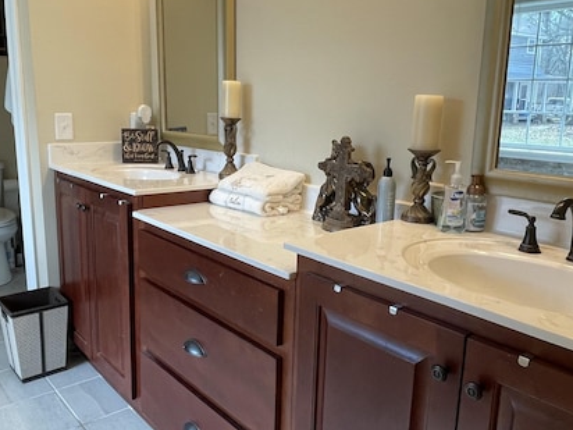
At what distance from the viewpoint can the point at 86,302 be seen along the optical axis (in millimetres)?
2283

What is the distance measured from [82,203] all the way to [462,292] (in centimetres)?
177

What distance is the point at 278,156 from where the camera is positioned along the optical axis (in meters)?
1.96

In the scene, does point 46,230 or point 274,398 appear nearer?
point 274,398

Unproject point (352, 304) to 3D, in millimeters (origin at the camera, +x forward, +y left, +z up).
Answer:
(1048, -137, -184)

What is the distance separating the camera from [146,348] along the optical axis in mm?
1852

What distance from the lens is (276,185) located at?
1757 mm

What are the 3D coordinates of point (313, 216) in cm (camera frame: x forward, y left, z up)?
(170, -9, 0)

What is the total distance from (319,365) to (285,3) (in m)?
1.32

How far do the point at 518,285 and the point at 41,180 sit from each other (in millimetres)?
2196

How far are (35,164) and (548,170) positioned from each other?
222 cm

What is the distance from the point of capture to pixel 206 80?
2257mm

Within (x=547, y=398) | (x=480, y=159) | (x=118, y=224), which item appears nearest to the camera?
(x=547, y=398)

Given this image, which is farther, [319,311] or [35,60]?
[35,60]

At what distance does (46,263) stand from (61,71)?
0.96m

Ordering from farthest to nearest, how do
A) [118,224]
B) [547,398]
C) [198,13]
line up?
[198,13] → [118,224] → [547,398]

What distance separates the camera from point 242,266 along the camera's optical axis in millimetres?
1330

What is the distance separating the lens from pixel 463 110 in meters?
1.37

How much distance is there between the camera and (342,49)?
65.4 inches

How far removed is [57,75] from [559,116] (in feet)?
7.21

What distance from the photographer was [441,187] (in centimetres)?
144

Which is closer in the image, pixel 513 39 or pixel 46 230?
pixel 513 39

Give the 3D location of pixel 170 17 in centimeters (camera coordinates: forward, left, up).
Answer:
(246, 57, 97)
